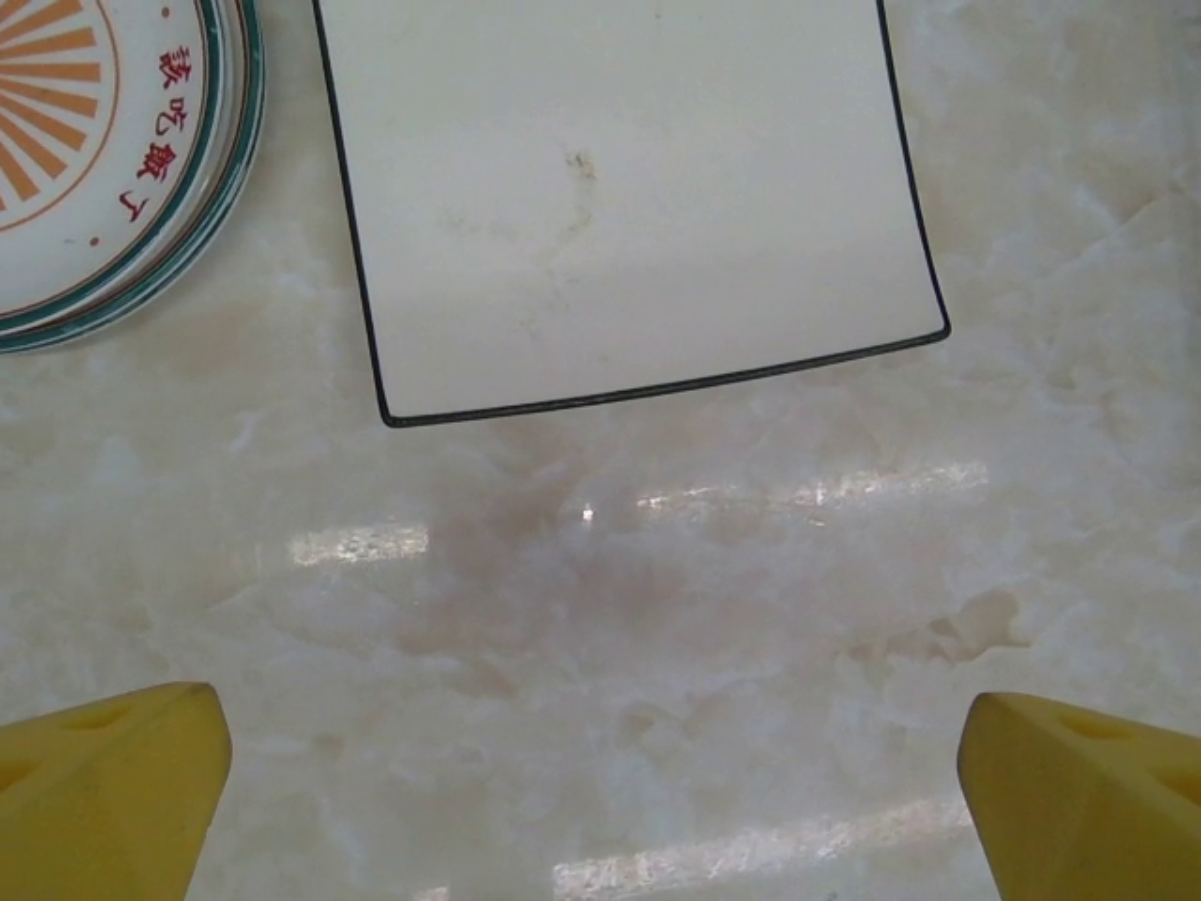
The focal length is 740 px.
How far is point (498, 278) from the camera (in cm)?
29.0
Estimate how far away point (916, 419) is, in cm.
30.5
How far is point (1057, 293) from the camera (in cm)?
31.0
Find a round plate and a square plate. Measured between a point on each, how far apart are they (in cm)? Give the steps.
Round plate: at (109, 83), depth ≈ 24.9 cm
Square plate: at (614, 201), depth ≈ 29.4 cm
Difference across the image ≈ 17.6 cm
Depth difference = 29.4 - 24.9 = 4.5 cm
Distance = sqrt(difference across the image^2 + depth difference^2) = sqrt(17.6^2 + 4.5^2) = 18.2 cm
